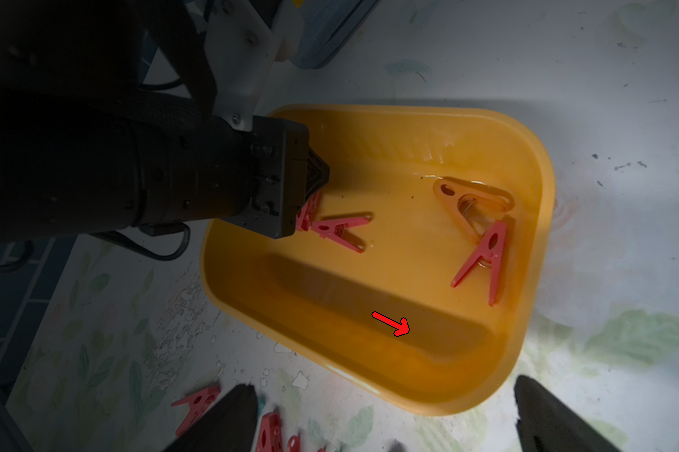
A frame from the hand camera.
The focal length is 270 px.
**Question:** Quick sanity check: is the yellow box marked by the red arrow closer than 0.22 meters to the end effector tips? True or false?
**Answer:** True

